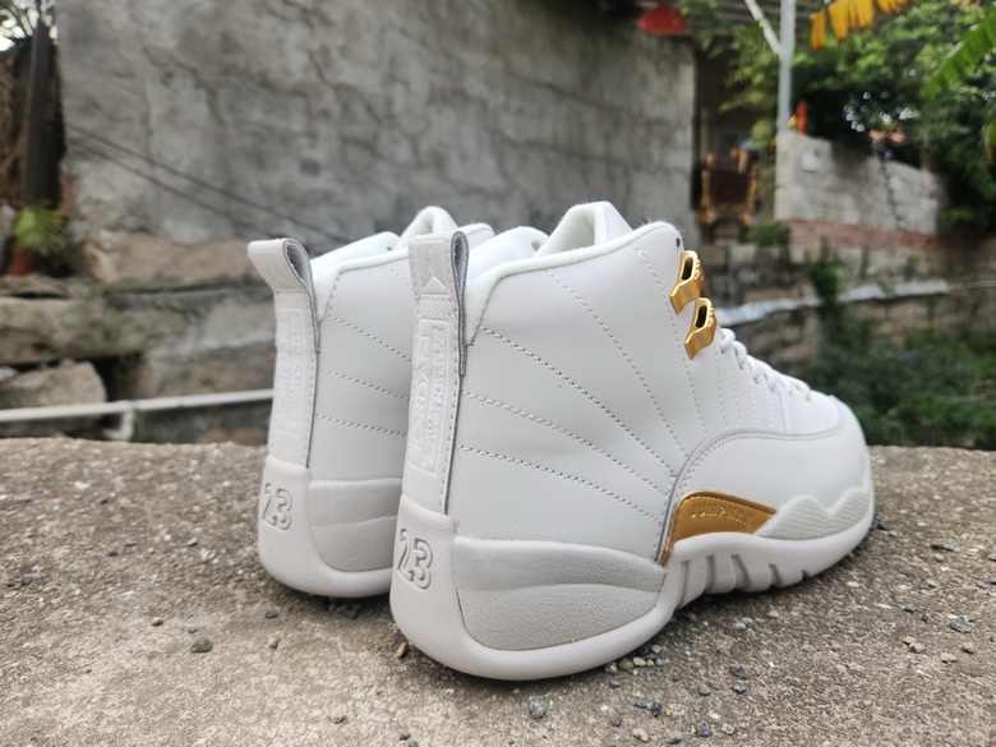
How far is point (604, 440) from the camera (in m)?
0.26
